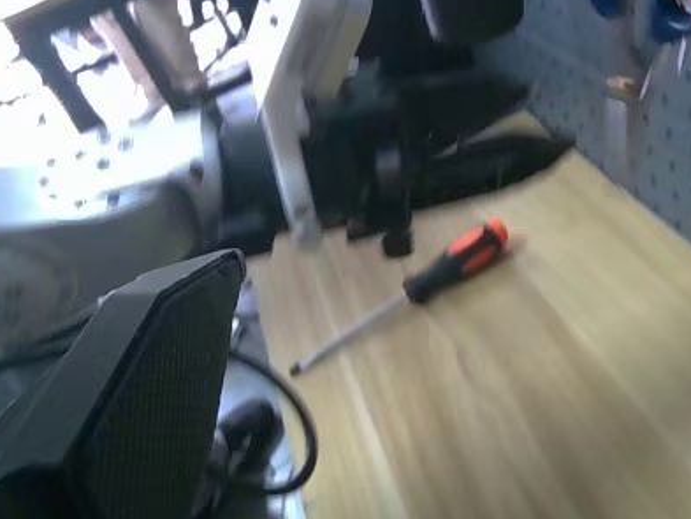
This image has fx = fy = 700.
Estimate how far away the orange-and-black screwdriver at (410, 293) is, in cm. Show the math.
Actual size ~ 17.8 cm
Endpoints: (291, 374), (506, 230)
Size in pixels = sqrt((506 - 291)**2 + (374 - 230)**2) = 259 px
Depth = focal length * actual size / size in pixels = 700 * 17.8 / 259 = 48.1 cm
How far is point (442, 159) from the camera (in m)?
0.272
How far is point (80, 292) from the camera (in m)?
0.239
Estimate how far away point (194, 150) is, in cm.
24.7
